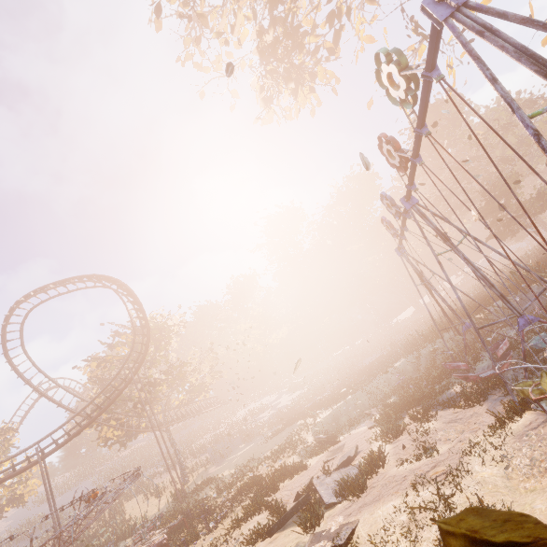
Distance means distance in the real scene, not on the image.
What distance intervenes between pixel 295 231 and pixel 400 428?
66.9 meters

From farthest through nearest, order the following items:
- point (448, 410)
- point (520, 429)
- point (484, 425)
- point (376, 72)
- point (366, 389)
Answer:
point (366, 389) > point (448, 410) > point (484, 425) > point (520, 429) > point (376, 72)

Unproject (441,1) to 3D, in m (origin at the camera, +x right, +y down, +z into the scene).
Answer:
(2.04, -3.32, 3.69)

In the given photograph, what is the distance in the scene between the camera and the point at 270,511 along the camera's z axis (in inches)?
430

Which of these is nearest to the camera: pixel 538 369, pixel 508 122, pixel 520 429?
pixel 520 429

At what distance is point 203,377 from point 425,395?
101ft

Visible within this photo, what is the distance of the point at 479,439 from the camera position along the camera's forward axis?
24.6 ft

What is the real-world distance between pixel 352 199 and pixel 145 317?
53.7 metres

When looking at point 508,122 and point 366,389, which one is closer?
point 366,389

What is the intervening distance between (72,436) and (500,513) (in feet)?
98.9

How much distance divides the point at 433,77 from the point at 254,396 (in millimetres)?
73758

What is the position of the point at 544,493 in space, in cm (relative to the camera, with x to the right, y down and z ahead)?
(460, 374, 517)

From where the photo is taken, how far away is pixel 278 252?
76.9m

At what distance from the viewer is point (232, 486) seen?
19141 mm

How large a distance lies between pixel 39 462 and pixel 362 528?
2461cm

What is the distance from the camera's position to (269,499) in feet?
40.3

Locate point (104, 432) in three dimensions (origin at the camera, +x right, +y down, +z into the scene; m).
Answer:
(-18.34, 17.23, 31.91)

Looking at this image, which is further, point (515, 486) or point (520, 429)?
point (520, 429)

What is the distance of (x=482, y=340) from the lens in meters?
7.95

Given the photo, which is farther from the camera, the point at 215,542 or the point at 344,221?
the point at 344,221

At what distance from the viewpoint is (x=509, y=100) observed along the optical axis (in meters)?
3.25

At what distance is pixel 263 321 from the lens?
68.1 meters

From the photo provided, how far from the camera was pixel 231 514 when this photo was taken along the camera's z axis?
13.4 meters
